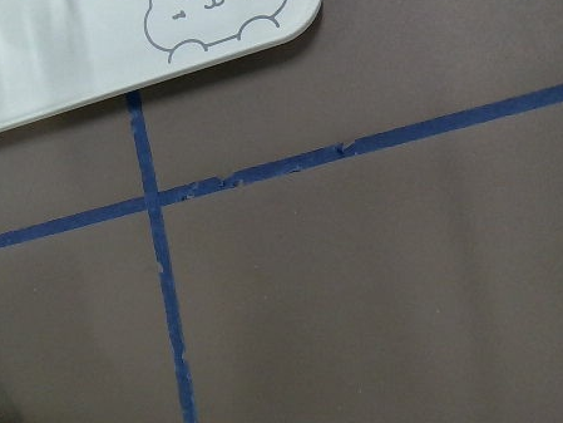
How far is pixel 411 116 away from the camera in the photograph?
350mm

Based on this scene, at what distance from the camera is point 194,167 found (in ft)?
1.251

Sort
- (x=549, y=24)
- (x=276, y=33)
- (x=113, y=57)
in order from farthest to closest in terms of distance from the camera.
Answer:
(x=113, y=57) → (x=276, y=33) → (x=549, y=24)

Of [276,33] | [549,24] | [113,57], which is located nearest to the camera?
[549,24]

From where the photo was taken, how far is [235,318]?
366 mm

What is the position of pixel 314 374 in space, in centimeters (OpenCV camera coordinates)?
(2.0, 9.9, 35.0)

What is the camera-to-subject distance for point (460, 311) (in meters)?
0.334

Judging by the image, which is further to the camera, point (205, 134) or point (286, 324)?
point (205, 134)

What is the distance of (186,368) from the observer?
1.215 ft

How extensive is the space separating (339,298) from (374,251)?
0.116ft

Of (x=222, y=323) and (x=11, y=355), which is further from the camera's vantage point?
(x=11, y=355)

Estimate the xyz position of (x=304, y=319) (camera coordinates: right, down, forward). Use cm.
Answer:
(1.4, 6.6, 35.5)

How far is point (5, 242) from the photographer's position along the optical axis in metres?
0.412

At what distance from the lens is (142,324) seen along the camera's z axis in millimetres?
380

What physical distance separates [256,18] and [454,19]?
0.123 metres

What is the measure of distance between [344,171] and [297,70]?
7.2 centimetres

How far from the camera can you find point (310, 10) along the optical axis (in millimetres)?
365

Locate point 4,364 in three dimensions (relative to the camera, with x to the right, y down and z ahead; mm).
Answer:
(-194, 107, 403)

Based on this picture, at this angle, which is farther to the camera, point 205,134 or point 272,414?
point 205,134

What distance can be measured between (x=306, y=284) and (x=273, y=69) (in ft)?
0.455

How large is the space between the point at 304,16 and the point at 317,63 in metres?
0.030

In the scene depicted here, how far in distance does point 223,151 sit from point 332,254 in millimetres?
98

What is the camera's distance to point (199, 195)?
37.9 centimetres
